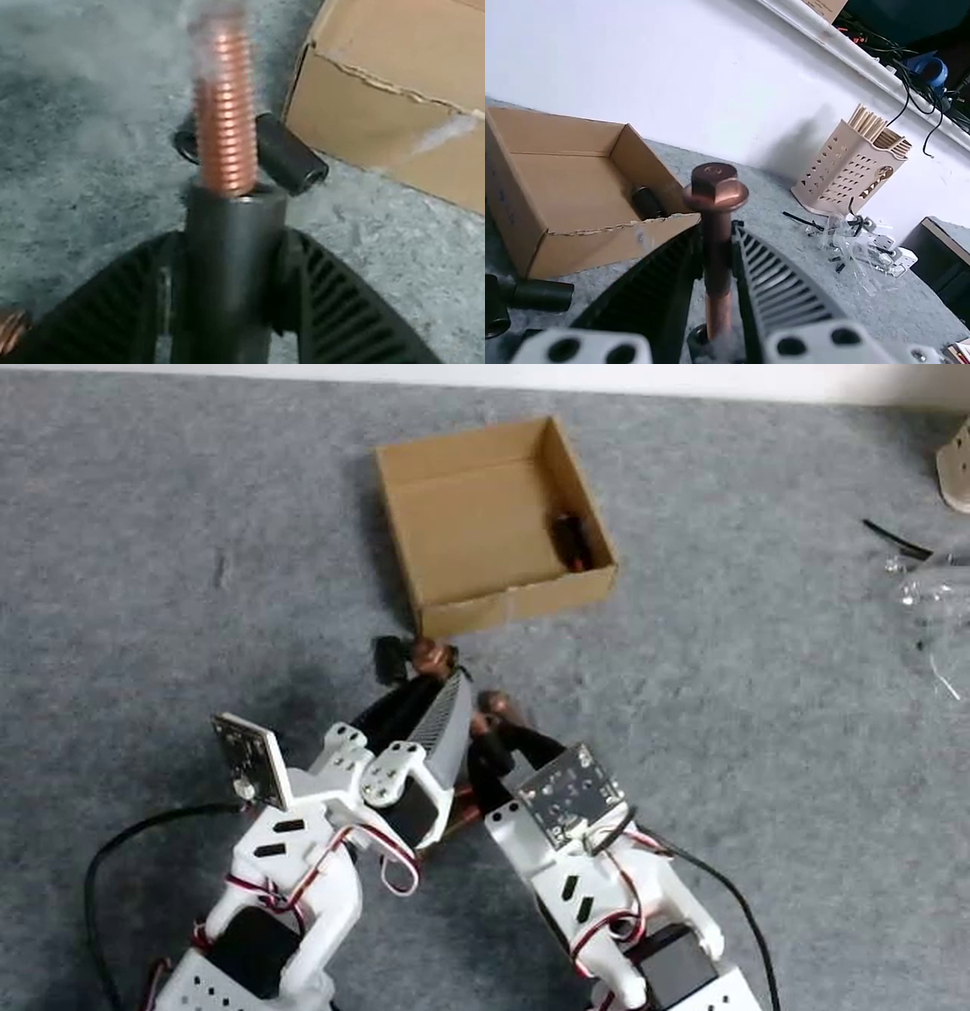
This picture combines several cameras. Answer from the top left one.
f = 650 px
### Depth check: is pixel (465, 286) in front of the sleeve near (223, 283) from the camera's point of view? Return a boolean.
false

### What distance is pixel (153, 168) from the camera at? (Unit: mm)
251 millimetres

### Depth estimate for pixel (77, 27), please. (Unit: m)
0.295 metres

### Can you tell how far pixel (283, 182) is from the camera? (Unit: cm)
24.9 centimetres

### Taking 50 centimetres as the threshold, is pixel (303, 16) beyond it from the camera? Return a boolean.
false

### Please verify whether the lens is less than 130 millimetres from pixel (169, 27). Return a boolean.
false

